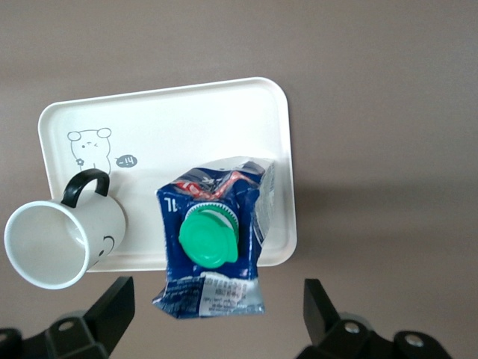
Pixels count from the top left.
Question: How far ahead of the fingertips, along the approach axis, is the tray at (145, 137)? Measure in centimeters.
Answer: ~20.2 centimeters

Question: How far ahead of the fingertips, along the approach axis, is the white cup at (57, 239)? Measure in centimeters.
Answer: ~18.7 centimeters

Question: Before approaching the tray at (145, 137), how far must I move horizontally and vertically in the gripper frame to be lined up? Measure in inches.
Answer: left 4.1 inches, up 3.5 inches

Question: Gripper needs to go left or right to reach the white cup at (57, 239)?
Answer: left

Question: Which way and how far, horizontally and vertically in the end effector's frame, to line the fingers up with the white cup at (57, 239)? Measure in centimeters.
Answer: left 21.3 centimeters, down 3.4 centimeters

